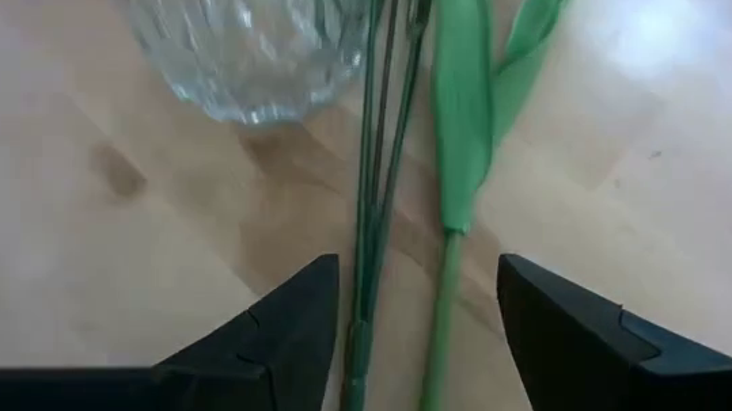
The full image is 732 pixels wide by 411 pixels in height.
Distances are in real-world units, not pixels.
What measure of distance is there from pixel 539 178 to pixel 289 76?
8.0 centimetres

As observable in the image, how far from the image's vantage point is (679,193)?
128 millimetres

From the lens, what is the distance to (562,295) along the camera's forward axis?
8.0cm

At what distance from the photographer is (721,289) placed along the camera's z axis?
0.389 feet

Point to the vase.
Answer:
(246, 37)

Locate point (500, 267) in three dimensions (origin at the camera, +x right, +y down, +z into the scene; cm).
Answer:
(3.2, 1.5, 10.4)

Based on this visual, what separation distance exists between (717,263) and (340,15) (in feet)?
0.44

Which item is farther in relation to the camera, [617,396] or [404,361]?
[404,361]

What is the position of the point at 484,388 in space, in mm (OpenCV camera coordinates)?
(30, 47, 111)

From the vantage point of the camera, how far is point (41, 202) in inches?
5.06

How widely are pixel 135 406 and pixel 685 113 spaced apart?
164mm

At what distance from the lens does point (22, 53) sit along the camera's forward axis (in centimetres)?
14.5

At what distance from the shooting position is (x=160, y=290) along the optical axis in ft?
0.40

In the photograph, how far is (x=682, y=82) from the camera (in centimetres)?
14.0

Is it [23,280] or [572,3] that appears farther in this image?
[572,3]

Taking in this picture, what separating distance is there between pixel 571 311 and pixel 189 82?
0.385 feet

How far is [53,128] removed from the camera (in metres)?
0.14

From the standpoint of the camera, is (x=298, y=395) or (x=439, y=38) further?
(x=439, y=38)
